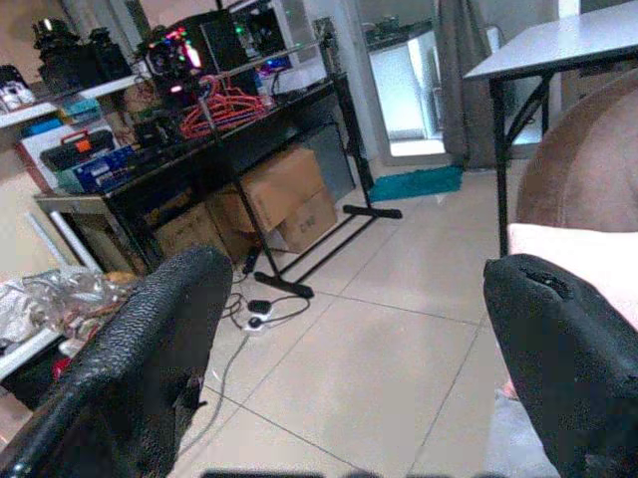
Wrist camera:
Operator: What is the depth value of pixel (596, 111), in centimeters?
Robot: 73.0 cm
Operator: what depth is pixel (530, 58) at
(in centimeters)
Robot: 102.8 cm
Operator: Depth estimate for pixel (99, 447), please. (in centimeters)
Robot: 6.9 cm
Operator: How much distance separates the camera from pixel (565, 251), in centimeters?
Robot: 61.3 cm
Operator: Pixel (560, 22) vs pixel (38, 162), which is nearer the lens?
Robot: Pixel (560, 22)
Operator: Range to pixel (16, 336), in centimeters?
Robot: 148.3 cm
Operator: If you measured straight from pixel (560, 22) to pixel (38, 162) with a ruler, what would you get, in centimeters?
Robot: 199.1 cm
